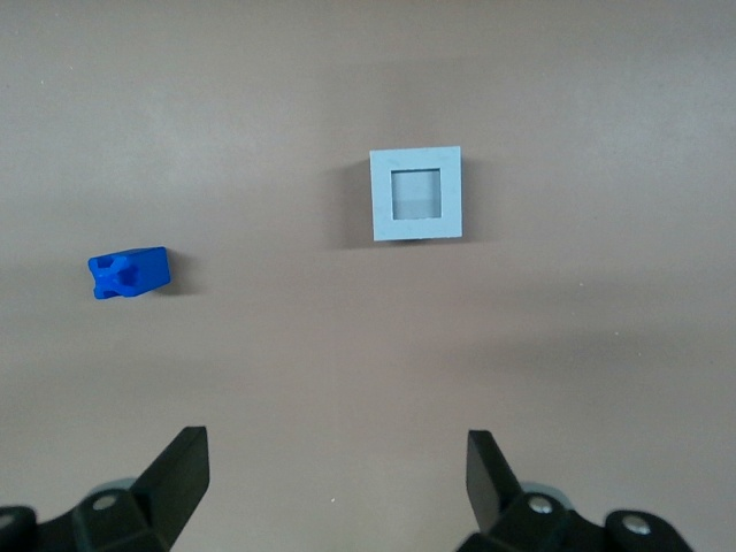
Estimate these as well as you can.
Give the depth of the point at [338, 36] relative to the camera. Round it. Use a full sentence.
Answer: From the lens, the point at [338, 36] is about 49 centimetres away.
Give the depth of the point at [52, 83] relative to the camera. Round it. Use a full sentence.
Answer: From the lens, the point at [52, 83] is about 51 centimetres away.
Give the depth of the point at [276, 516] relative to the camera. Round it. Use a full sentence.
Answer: From the lens, the point at [276, 516] is about 61 centimetres away.
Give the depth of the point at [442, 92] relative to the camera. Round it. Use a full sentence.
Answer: From the lens, the point at [442, 92] is about 50 centimetres away.
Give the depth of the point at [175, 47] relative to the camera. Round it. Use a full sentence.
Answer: From the lens, the point at [175, 47] is about 50 centimetres away.
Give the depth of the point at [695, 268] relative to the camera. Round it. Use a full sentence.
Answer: From the lens, the point at [695, 268] is about 53 centimetres away.
